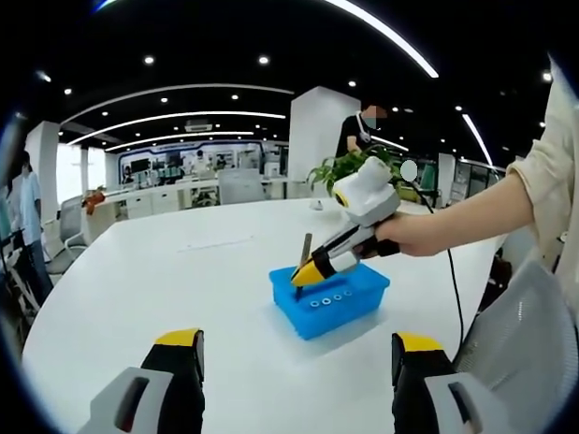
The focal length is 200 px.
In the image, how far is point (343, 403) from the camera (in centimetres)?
13.1

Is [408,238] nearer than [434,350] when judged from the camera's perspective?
No

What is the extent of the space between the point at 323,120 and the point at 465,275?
120.40 inches

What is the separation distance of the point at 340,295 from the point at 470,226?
246 mm

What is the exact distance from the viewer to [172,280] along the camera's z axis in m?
0.352

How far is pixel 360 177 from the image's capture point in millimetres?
231

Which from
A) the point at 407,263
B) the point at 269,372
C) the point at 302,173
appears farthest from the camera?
the point at 302,173

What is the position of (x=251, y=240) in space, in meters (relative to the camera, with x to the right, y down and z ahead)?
(-0.115, 0.071, 0.583)

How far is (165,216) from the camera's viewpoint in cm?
85.9

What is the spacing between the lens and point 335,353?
205 mm

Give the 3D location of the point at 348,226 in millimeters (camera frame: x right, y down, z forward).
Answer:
(88, 14, 287)

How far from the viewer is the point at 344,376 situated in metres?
0.167

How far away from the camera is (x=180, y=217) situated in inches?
33.31

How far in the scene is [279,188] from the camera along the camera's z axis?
13.057 ft

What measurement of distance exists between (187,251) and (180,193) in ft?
8.456

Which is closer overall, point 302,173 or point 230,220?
point 230,220

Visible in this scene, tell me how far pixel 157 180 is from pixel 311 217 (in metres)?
4.876

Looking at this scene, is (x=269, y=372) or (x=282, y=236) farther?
(x=282, y=236)

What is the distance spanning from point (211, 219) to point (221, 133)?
483.0 centimetres

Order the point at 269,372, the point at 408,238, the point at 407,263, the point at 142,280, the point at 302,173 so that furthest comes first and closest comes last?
1. the point at 302,173
2. the point at 407,263
3. the point at 142,280
4. the point at 408,238
5. the point at 269,372

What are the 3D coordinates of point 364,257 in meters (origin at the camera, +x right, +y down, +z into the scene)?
(0.101, 0.054, 0.249)

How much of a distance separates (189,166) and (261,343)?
207.59 inches

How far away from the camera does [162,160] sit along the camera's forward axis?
14.139ft
